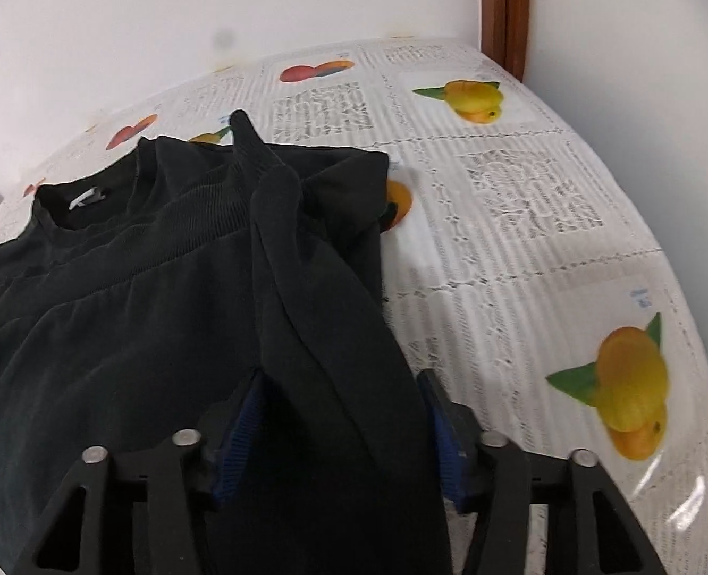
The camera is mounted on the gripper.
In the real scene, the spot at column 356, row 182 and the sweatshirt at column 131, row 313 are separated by 14 cm, point to point.
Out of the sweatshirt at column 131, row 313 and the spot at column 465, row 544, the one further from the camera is the sweatshirt at column 131, row 313.
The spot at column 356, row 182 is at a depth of 17 cm.
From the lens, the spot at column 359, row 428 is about 10 cm away.
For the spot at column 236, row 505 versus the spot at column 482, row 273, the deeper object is the spot at column 482, row 273.
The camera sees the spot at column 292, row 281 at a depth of 12 cm.
